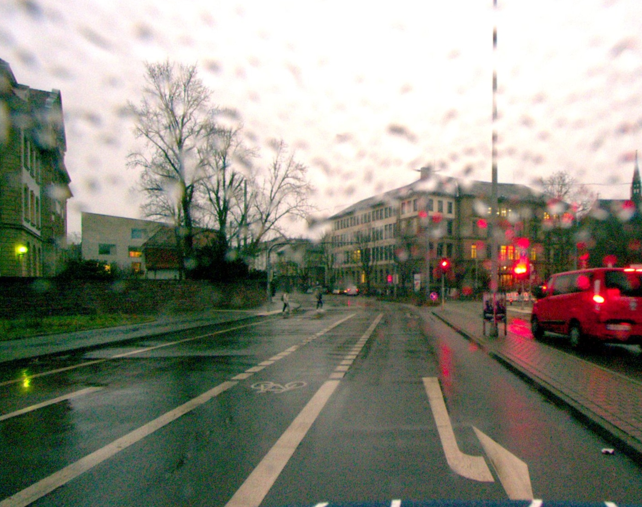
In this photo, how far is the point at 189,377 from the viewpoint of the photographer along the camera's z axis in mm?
8950

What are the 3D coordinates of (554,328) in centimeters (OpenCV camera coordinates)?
(637, 200, 1020)

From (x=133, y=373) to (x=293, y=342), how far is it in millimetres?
5185

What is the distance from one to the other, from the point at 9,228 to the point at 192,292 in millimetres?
14615

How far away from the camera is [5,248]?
118 ft

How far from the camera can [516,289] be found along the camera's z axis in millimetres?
65432

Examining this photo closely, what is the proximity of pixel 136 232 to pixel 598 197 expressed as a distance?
82873 mm

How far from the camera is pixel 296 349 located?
12.3 meters

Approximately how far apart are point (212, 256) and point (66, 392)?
26.7 meters

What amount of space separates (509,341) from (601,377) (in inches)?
190

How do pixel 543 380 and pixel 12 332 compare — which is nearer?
pixel 543 380

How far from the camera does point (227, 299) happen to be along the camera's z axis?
1416 inches

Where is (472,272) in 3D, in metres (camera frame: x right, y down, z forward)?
(26.98, 3.31, 69.35)

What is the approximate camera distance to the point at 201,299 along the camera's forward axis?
33.4 meters

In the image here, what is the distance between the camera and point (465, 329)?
557 inches

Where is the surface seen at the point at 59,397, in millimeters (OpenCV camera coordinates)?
(-4254, 2462, 7777)

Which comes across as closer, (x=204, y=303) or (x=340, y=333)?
(x=340, y=333)

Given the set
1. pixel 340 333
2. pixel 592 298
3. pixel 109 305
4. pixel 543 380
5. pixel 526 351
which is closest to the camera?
pixel 543 380

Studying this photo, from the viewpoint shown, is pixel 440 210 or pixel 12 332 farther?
pixel 440 210

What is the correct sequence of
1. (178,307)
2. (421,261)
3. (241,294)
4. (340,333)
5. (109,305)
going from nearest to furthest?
1. (340,333)
2. (109,305)
3. (178,307)
4. (241,294)
5. (421,261)

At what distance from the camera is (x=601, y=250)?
191 ft

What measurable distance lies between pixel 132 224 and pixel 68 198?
17149mm

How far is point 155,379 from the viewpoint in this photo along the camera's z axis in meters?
8.81
